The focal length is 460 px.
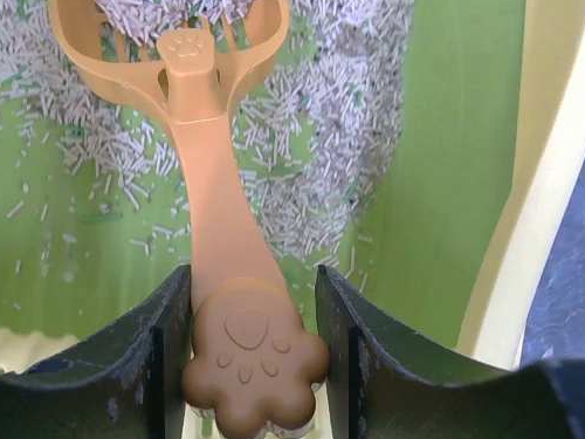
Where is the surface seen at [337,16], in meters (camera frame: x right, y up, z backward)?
(0.024, 0.109, -0.249)

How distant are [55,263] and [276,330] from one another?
6.15 inches

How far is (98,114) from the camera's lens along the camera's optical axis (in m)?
0.228

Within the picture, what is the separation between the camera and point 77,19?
0.677 ft

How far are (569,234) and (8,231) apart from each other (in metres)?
0.320

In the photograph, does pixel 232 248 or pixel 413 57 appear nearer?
pixel 232 248

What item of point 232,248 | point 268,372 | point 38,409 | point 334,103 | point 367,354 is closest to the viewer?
point 38,409

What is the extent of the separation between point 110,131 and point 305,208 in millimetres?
110

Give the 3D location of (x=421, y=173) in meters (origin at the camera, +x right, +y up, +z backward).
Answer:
(0.069, 0.025, -0.251)

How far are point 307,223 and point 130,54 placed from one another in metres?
0.127

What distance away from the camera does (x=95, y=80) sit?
186 millimetres

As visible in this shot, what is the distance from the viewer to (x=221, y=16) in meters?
0.237

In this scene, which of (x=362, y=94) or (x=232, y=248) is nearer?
(x=232, y=248)

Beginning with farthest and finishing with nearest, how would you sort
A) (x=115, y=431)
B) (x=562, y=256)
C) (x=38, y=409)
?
(x=562, y=256) > (x=115, y=431) > (x=38, y=409)

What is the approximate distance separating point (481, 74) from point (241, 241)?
0.479 feet

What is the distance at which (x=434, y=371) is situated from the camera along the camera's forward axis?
0.072 m

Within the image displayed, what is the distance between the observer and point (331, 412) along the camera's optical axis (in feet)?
0.410

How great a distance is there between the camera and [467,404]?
4.7 centimetres

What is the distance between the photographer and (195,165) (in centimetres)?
15.5

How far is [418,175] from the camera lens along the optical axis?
9.97 inches

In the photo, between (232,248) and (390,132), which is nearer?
(232,248)

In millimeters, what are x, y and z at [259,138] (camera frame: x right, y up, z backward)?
(-18, 43, -242)

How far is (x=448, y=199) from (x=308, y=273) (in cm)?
8.1
